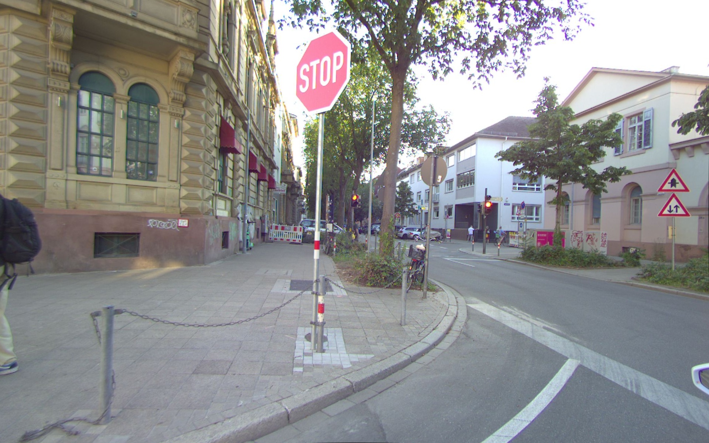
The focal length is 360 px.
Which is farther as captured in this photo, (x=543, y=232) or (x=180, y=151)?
(x=543, y=232)

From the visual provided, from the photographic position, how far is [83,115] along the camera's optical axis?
805 cm

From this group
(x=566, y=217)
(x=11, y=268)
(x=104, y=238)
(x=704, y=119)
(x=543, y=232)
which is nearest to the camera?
(x=11, y=268)

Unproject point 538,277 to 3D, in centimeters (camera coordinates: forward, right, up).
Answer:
(1157, 577, -163)

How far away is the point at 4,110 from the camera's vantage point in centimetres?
702

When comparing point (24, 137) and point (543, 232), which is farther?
point (543, 232)

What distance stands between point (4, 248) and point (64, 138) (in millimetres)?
6003

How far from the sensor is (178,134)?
29.8ft

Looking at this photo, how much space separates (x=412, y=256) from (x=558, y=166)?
36.5ft

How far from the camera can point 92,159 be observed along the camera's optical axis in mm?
8100

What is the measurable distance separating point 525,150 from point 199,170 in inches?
564

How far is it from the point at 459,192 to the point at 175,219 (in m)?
36.3

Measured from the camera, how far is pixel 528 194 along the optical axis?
3846cm

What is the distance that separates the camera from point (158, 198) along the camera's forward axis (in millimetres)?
8900

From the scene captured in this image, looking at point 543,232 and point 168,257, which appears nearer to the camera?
point 168,257

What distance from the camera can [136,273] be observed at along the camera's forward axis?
7.92 meters

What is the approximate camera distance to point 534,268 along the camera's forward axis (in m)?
14.3

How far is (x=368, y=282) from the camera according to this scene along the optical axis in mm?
8070

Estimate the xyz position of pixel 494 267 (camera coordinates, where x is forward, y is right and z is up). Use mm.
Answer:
(14002, 5297, -1607)

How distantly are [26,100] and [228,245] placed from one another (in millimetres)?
6658

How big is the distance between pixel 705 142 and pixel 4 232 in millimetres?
22926

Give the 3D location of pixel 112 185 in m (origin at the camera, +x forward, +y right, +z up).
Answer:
(8.26, -5.55, 0.84)

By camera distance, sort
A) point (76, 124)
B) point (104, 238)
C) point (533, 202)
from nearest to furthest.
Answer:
point (76, 124) < point (104, 238) < point (533, 202)
